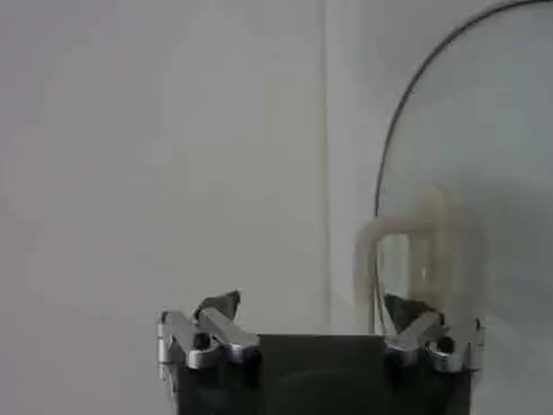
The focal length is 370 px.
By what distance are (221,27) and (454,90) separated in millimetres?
372

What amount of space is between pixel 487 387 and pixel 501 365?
2.4 centimetres

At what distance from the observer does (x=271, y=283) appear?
1.848ft

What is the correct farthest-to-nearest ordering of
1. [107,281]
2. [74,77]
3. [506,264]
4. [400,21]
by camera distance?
[107,281] → [74,77] → [400,21] → [506,264]

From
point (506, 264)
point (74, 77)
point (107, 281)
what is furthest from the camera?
point (107, 281)

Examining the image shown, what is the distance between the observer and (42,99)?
0.48 metres

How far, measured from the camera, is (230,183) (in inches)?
20.87

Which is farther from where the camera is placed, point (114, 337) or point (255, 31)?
point (114, 337)

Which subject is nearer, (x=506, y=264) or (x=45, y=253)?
(x=506, y=264)

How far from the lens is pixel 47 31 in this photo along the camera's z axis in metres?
0.47

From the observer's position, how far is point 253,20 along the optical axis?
49.5cm

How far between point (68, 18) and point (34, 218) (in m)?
0.26

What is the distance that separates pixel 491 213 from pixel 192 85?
419 millimetres

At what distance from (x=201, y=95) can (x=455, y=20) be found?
14.30 inches

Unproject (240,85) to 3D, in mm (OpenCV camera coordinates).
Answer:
(-48, -166, 508)

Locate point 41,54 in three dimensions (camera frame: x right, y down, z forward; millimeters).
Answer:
(-293, -191, 476)

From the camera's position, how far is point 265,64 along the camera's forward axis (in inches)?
19.94

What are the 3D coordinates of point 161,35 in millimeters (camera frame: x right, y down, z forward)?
(-148, -222, 486)

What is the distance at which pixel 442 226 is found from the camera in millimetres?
210

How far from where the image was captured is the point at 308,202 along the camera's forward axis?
0.55 m

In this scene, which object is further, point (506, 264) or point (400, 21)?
point (400, 21)

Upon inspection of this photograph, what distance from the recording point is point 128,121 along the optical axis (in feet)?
1.64

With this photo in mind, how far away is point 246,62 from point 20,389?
0.56 m
